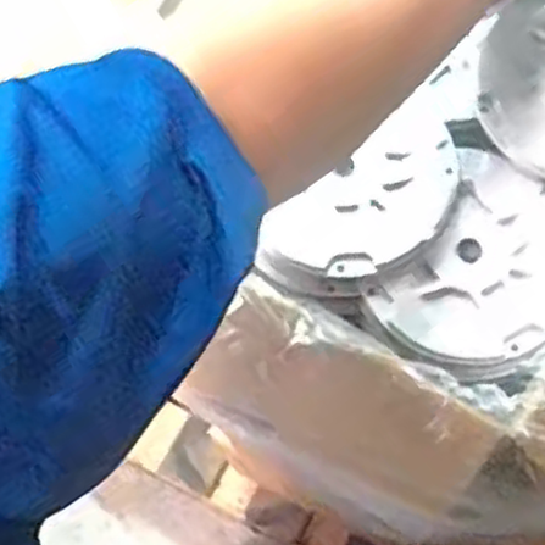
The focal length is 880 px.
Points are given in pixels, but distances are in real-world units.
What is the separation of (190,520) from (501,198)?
0.83 meters

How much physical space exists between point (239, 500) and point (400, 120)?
2.442 ft

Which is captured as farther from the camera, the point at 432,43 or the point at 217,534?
the point at 217,534

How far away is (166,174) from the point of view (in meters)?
0.30

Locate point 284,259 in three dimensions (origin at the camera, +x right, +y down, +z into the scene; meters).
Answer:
(0.008, -0.008, 0.536)

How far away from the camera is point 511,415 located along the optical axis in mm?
470

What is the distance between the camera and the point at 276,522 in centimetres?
113.1

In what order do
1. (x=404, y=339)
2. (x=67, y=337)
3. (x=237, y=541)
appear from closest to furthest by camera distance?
(x=67, y=337) < (x=404, y=339) < (x=237, y=541)

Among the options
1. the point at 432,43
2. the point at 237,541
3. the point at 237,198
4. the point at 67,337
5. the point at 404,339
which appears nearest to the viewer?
the point at 67,337

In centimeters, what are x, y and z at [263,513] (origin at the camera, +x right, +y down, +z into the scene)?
(-1.1, 31.2, 113.4)

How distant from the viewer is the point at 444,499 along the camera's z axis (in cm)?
51.3

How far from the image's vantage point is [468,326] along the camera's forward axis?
0.53 metres

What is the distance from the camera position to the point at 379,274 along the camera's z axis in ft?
1.75

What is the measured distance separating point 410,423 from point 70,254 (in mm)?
283

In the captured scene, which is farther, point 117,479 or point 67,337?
point 117,479

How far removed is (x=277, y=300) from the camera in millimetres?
513

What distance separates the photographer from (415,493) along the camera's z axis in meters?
0.53

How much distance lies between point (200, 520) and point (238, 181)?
994 millimetres

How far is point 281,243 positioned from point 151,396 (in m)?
0.26

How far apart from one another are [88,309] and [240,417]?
321 mm

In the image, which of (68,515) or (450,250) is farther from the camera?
(68,515)

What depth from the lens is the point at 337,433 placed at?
20.84 inches

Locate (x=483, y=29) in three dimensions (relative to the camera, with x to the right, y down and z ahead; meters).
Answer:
(0.137, -0.158, 0.575)
